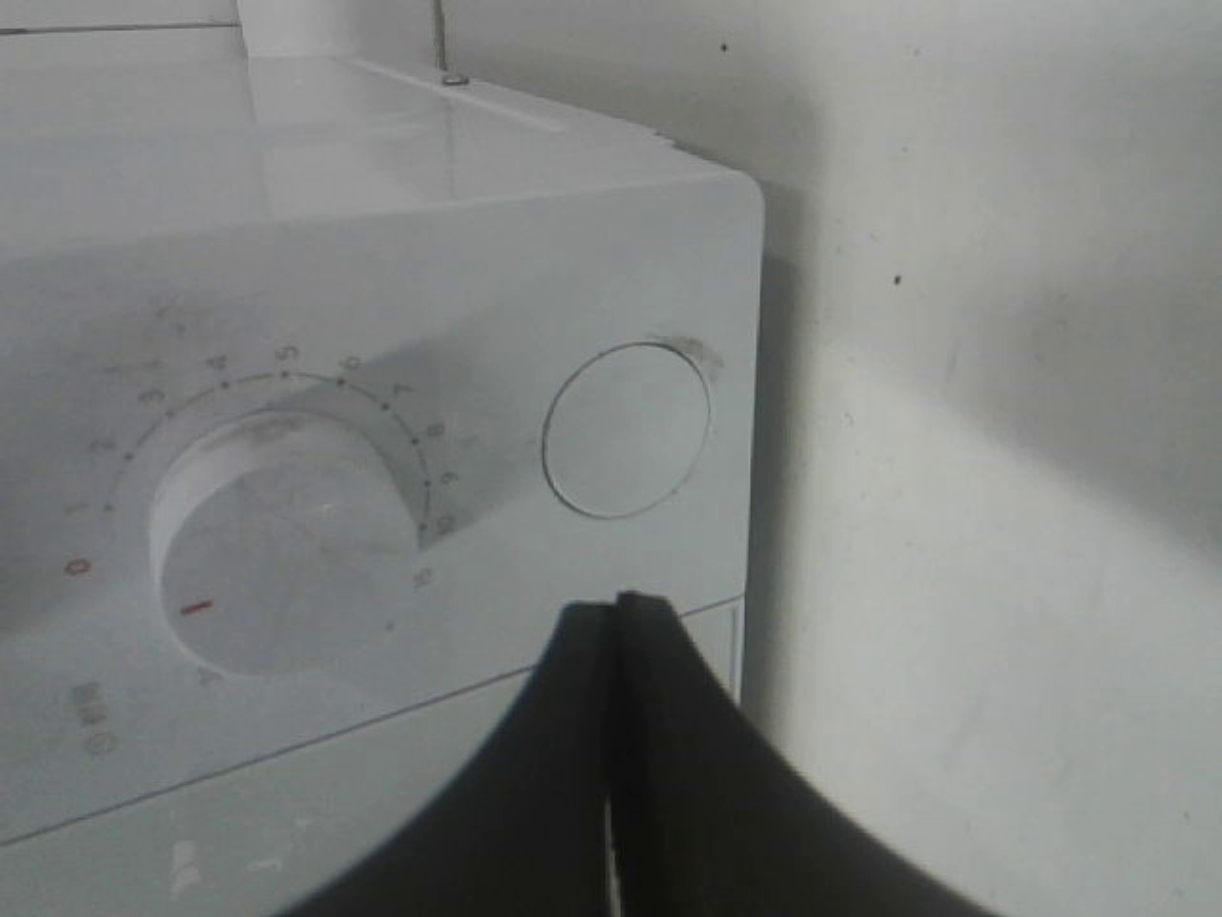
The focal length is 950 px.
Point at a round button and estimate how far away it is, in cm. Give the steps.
Location: (629, 430)
Edge pixels: (553, 491), (700, 371)
Apparent span = √((700 - 553)² + (491 - 371)²) = 190 px
True span ≈ 3.5 cm
Depth = focal length × true span / apparent span = 950 × 3.5 / 190 = 17.5 cm
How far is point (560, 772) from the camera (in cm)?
7.8
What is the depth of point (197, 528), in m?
0.132
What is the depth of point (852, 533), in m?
0.198
